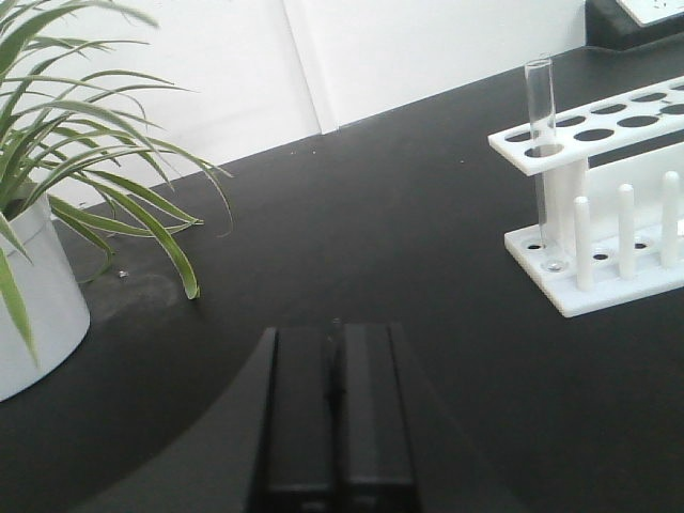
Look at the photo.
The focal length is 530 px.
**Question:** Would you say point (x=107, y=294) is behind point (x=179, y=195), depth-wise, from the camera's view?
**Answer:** No.

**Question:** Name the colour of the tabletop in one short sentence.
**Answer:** The tabletop is black.

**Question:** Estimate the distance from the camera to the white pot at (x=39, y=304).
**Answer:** 42.0cm.

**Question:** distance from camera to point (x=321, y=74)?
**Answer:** 78.5cm.

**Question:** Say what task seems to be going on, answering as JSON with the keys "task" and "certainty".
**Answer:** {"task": "possibly handling the clear tube in the white rack, as the gripper isn't visibly holding anything", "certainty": "low"}

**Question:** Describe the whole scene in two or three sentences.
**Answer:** A dark tabletop stands in front of a pale wall or panel, with a leafy plant in a white pot on the left and a white rack holding one clear tube on the right. The rack has round holes in its upper level and a row of upright pegs along its front. Dark gripper fingers reach in from the bottom of the view.

